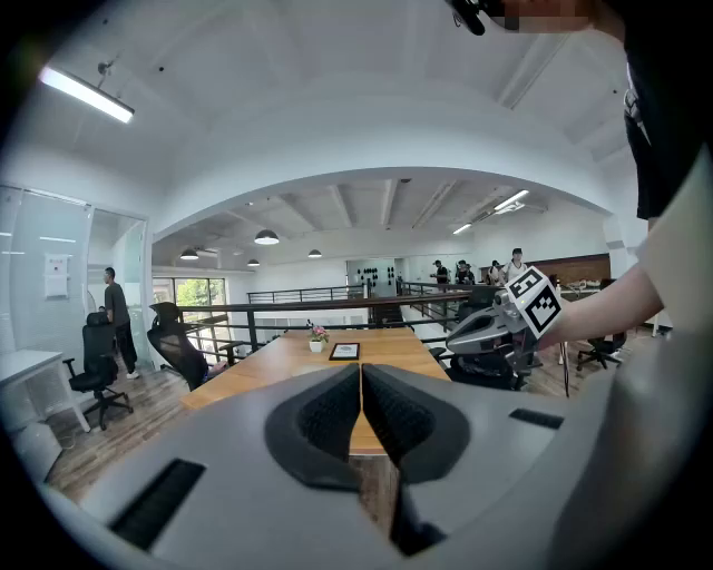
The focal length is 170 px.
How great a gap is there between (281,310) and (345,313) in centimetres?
457.1

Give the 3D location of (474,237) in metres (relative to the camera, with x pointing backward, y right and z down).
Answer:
(-5.687, 4.585, -1.743)

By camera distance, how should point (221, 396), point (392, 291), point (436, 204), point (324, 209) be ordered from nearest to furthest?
point (221, 396) < point (436, 204) < point (324, 209) < point (392, 291)

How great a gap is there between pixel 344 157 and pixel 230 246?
6076 mm

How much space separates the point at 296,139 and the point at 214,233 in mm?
5316

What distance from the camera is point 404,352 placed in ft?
2.75

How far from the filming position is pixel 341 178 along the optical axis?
4.887 feet

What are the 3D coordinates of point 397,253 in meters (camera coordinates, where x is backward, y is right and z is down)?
(-6.111, 1.506, -1.079)

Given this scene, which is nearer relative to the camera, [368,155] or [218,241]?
[368,155]

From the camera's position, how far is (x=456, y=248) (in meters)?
5.86

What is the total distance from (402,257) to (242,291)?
22.198 feet

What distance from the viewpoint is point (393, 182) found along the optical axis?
11.677 feet

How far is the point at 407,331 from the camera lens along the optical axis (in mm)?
1186

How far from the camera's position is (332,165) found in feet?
4.48

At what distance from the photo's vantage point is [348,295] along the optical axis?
20.699 feet

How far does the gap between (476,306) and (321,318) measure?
5485 mm

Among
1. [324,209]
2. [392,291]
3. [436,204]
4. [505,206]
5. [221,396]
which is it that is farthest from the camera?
[392,291]

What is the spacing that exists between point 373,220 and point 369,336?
5.55 meters

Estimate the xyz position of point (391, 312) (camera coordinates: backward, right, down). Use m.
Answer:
(-6.030, 1.278, 1.110)

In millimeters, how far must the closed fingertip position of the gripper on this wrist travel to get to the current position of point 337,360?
769

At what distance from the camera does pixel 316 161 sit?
1375mm

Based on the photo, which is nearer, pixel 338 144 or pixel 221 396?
pixel 221 396

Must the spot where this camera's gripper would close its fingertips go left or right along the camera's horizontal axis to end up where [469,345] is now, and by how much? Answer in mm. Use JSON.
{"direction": "right", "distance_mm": 172}

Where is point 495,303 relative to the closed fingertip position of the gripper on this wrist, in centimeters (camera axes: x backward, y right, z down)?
(-14.5, 24.5, -1.4)

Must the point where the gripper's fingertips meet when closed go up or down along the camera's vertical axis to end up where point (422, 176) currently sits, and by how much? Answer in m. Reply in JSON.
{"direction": "up", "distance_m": 1.129}

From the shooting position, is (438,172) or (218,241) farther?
(218,241)

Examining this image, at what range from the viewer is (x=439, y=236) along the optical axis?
592.4 cm
